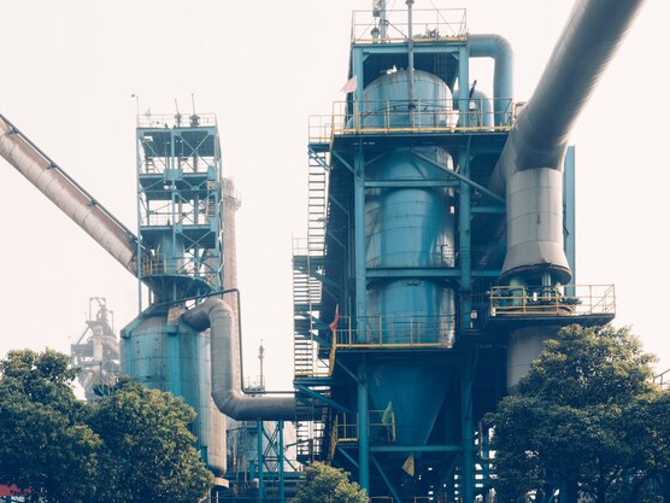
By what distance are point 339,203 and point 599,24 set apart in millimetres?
21644

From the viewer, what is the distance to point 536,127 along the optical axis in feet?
158

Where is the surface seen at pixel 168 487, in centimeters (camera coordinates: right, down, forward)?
(-769, 1088, 5513)

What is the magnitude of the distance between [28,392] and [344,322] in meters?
16.5

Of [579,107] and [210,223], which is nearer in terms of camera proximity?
[579,107]

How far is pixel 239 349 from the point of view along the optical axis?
7221 cm

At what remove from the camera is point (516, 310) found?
49460 millimetres

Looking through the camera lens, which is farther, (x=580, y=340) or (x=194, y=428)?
(x=194, y=428)

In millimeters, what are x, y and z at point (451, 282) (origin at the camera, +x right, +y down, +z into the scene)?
(5270, 1420, 54351)

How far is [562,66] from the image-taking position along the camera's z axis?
146 ft

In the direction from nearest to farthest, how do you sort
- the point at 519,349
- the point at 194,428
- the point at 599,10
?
the point at 599,10 → the point at 519,349 → the point at 194,428

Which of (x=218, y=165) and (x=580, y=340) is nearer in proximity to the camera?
(x=580, y=340)

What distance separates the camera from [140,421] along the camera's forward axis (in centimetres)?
5519

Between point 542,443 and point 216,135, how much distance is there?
122 feet

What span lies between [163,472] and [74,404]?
5142 mm

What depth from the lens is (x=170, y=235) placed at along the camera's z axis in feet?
242

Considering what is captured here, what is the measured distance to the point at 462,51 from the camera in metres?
56.7

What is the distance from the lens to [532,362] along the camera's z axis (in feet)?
154

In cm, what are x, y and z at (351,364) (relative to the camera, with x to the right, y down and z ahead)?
(73, 510, 5398)

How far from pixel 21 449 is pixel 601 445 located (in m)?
24.8

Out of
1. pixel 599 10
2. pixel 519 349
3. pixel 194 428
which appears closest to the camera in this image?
pixel 599 10

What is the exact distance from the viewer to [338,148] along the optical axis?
181ft

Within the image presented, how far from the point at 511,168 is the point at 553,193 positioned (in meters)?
2.23
